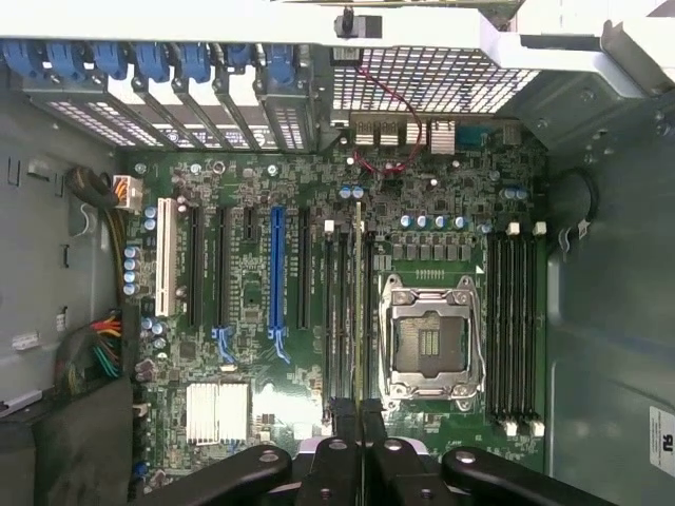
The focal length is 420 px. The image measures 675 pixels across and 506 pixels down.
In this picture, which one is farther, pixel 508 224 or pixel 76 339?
pixel 508 224

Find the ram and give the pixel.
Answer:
[359, 306]

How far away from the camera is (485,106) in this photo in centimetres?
27.0

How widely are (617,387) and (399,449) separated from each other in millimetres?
201

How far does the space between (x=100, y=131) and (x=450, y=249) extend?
0.256 meters

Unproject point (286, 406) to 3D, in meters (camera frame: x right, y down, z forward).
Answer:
(-0.038, 0.112, 0.312)

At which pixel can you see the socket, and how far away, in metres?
[428,336], 0.313 metres

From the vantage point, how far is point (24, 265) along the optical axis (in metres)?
0.220

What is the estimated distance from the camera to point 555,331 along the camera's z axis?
1.015 ft

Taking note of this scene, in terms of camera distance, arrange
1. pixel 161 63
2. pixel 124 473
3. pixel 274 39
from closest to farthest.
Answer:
pixel 274 39
pixel 161 63
pixel 124 473

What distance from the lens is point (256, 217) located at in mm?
314

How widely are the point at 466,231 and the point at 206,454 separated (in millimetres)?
260

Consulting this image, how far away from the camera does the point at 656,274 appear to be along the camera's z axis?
0.210m

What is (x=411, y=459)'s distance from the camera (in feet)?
0.337

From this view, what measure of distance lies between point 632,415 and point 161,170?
1.135ft

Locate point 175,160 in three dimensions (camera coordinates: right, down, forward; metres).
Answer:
(-0.122, -0.074, 0.314)

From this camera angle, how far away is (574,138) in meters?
0.247

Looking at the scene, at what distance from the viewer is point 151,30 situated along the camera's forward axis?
0.541 feet
